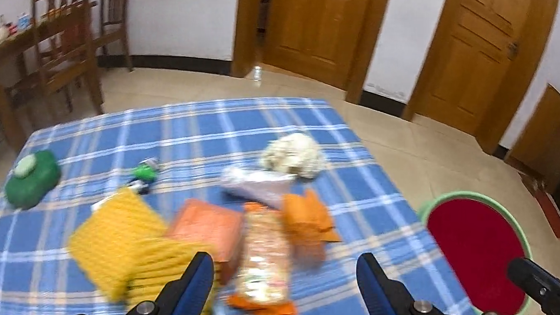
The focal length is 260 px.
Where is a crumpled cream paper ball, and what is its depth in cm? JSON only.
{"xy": [291, 156], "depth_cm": 26.7}
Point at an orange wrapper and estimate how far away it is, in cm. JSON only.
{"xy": [306, 220], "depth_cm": 19.3}
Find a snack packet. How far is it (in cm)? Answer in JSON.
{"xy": [264, 260], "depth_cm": 18.8}
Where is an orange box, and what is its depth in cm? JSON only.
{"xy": [208, 229], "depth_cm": 17.4}
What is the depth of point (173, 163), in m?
0.28
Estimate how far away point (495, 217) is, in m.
0.34
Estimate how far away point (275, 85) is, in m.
1.78
